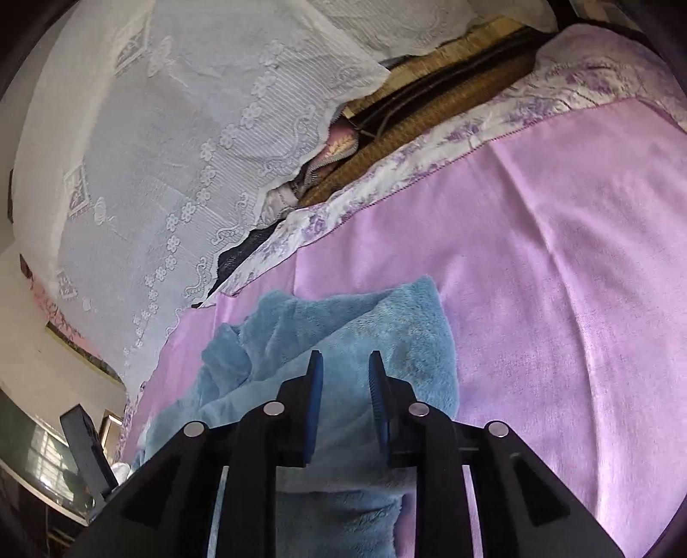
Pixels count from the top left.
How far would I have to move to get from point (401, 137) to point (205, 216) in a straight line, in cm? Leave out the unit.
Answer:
44.8
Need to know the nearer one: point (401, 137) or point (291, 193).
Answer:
point (401, 137)
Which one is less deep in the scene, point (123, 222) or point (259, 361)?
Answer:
point (259, 361)
